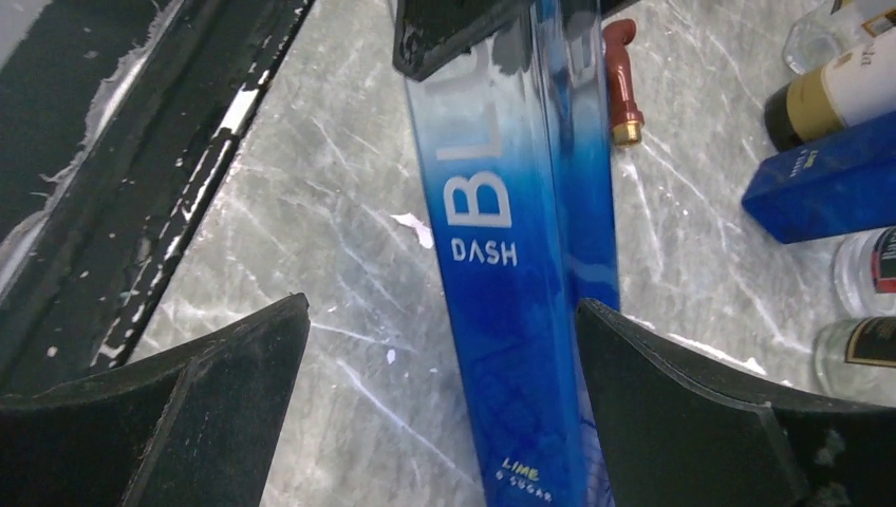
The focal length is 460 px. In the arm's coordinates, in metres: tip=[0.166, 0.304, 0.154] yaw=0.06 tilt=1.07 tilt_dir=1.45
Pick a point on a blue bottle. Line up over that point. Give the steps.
Blue bottle: at (819, 194)
Spot straight below the gripper: (375, 319)
Offset right in the picture: about 0.322 m
Offset up in the picture: about 0.095 m
Picture right, in the arm's axes = (cos(yaw), sin(yaw)) = (cos(0.06), sin(0.06)) = (0.998, 0.060)
Picture up, in the arm's axes = (-sin(yaw), cos(yaw)) = (-0.060, 0.998)
Move = offset right * picture right + offset up * picture up = 0.322 * (0.998, 0.060) + 0.095 * (-0.060, 0.998) = (0.316, 0.114) m
Goal = tip + move = (0.166, 0.304) + (0.316, 0.114) = (0.482, 0.418) m
Length of the move = sqrt(0.316^2 + 0.114^2) = 0.336 m
Lined up to begin with (within 0.02 m)? 0.336 >= 0.02, so no
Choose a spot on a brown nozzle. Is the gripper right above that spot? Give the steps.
Brown nozzle: at (627, 118)
Spot straight below the gripper: (375, 319)
Offset right in the picture: about 0.179 m
Offset up in the picture: about 0.150 m
Picture right, in the arm's axes = (cos(yaw), sin(yaw)) = (cos(0.06), sin(0.06)) = (0.998, 0.060)
Picture up, in the arm's axes = (-sin(yaw), cos(yaw)) = (-0.060, 0.998)
Move = offset right * picture right + offset up * picture up = 0.179 * (0.998, 0.060) + 0.150 * (-0.060, 0.998) = (0.170, 0.160) m
Goal = tip + move = (0.166, 0.304) + (0.170, 0.160) = (0.336, 0.464) m
Length of the move = sqrt(0.170^2 + 0.160^2) = 0.233 m
Lined up (within 0.02 m)? 0.233 >= 0.02, so no
